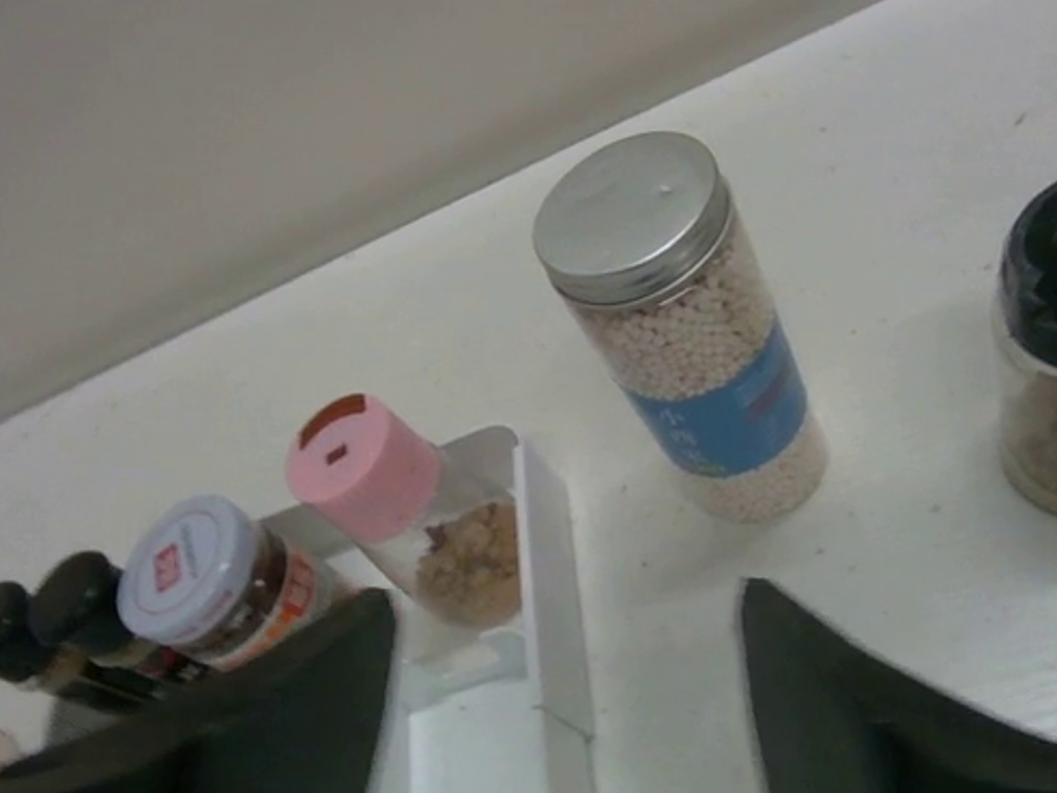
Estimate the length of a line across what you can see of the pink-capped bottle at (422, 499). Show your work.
Real size: about 5.0 cm
Edges: (376, 565), (451, 460)
Size in pixels = sqrt((451 - 376)^2 + (565 - 460)^2) = 129 px
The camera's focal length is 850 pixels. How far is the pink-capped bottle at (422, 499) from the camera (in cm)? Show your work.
Distance = focal length * real size / size in pixels = 850 * 5.0 / 129 = 32.9 cm
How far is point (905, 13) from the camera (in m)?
0.464
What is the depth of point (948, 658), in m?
0.286
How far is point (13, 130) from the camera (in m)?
0.515
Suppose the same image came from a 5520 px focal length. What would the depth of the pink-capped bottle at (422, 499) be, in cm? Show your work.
Distance = focal length * real size / size in pixels = 5520 * 5.0 / 129 = 214.0 cm
